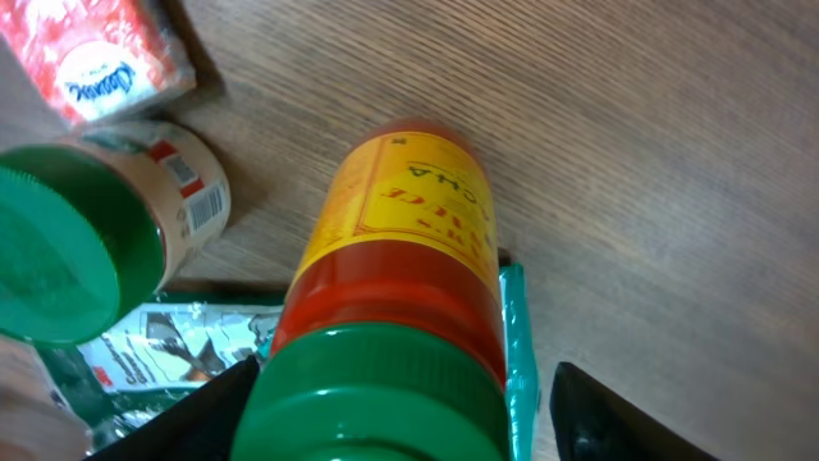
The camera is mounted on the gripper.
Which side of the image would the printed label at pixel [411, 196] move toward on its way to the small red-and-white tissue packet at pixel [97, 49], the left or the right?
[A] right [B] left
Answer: B
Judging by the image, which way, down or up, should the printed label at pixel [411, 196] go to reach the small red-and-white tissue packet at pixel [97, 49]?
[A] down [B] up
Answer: B
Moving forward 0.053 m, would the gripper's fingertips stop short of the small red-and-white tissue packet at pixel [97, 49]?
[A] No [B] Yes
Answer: B
